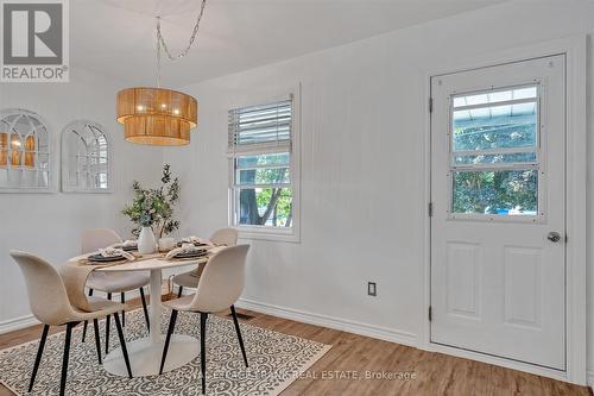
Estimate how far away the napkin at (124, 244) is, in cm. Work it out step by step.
Opposite edges: (111, 245), (137, 246)
True size ≈ 21.9 cm
Size in pixels = sqrt((137 - 111)^2 + (246 - 245)^2) = 26 px
Focal length ≈ 330 px
Depth = focal length * true size / size in pixels = 330 * 21.9 / 26 = 278.0 cm
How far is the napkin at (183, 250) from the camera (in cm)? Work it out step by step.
Opposite edges: (165, 255), (205, 252)
True size ≈ 28.9 cm
Size in pixels = sqrt((205 - 165)^2 + (255 - 252)^2) = 40 px
Depth = focal length * true size / size in pixels = 330 * 28.9 / 40 = 238.4 cm
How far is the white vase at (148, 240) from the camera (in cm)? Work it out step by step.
Opposite edges: (147, 226), (147, 254)
True size ≈ 20.9 cm
Size in pixels = 254 - 226 = 28 px
Depth = focal length * true size / size in pixels = 330 * 20.9 / 28 = 246.3 cm
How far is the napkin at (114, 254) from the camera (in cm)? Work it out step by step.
Opposite edges: (99, 252), (134, 256)
True size ≈ 25.0 cm
Size in pixels = sqrt((134 - 99)^2 + (256 - 252)^2) = 35 px
Depth = focal length * true size / size in pixels = 330 * 25.0 / 35 = 235.7 cm
